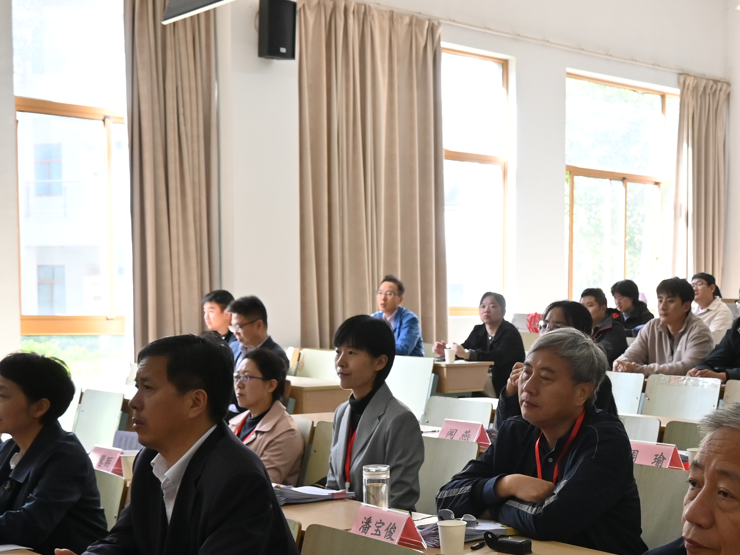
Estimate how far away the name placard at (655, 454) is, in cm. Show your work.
Endpoints: (631, 451), (684, 458)
Physical size: about 18.1 cm
Size in the image = sqrt((684 - 631)^2 + (458 - 451)^2) = 53 px
Focal length: about 1210 px
Distance = focal length * physical size / size in the image = 1210 * 18.1 / 53 = 413.2 cm
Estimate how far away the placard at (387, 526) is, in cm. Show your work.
Endpoints: (352, 526), (423, 544)
Physical size: about 19.6 cm
Size in the image = sqrt((423 - 352)^2 + (544 - 526)^2) = 73 px
Distance = focal length * physical size / size in the image = 1210 * 19.6 / 73 = 324.9 cm
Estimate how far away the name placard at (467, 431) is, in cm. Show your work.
Endpoints: (439, 429), (490, 440)
Physical size: about 19.0 cm
Size in the image = sqrt((490 - 439)^2 + (440 - 429)^2) = 52 px
Distance = focal length * physical size / size in the image = 1210 * 19.0 / 52 = 442.1 cm
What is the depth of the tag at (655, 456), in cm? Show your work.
Endpoints: (631, 451), (684, 458)
Physical size: about 18.0 cm
Size in the image = sqrt((684 - 631)^2 + (458 - 451)^2) = 53 px
Distance = focal length * physical size / size in the image = 1210 * 18.0 / 53 = 410.9 cm
